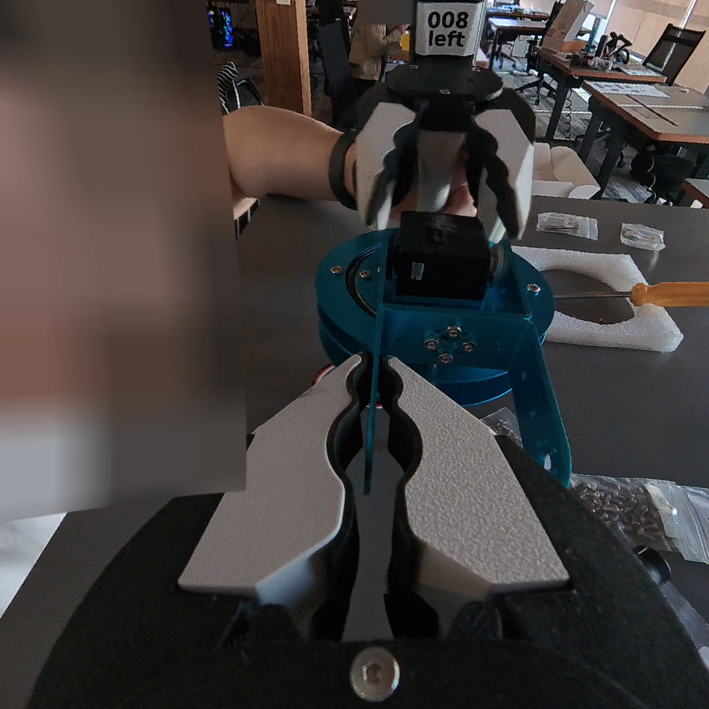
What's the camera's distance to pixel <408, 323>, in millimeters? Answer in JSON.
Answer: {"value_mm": 155}
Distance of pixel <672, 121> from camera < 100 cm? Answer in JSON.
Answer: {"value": false}
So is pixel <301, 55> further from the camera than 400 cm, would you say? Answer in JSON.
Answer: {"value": false}
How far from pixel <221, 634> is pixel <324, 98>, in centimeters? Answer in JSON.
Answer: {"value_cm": 548.0}
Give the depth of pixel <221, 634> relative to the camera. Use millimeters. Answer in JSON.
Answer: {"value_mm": 56}
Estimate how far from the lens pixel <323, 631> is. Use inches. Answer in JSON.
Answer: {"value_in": 6.0}
